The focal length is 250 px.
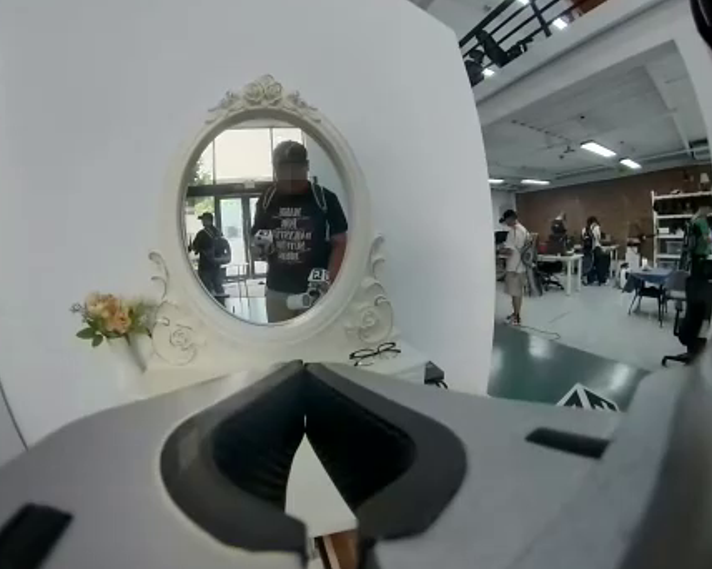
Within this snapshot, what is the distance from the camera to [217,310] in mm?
576

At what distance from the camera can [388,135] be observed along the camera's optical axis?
669mm

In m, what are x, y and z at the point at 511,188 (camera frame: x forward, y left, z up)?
(5.309, -3.674, 2.037)

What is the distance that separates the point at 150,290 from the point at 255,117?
1.722 feet

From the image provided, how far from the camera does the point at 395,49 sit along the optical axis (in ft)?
2.103

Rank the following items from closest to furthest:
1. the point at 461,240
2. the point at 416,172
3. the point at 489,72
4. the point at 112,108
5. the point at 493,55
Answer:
the point at 112,108 < the point at 416,172 < the point at 461,240 < the point at 493,55 < the point at 489,72

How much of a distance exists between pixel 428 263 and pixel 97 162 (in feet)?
3.221

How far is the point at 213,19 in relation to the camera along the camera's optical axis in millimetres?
395

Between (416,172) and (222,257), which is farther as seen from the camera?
(416,172)

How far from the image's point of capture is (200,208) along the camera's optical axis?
0.523m

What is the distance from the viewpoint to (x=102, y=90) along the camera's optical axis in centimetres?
31.8

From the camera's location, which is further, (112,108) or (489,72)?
(489,72)

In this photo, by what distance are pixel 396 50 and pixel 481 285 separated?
87.3 centimetres

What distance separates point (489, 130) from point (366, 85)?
3217 mm

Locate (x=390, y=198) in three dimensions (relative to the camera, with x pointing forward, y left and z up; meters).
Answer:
(0.701, -0.103, 0.242)

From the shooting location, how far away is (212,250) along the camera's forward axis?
0.558 meters

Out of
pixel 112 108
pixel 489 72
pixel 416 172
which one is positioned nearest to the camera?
pixel 112 108

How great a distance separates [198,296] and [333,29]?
2.967 feet

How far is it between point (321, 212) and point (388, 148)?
27.8 cm

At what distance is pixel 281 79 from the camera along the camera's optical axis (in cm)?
51.4

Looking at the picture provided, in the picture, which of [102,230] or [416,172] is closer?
[102,230]

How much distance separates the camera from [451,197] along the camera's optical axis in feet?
2.616

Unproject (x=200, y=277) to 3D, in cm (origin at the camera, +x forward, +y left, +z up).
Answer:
(55.4, 38.7, 0.9)
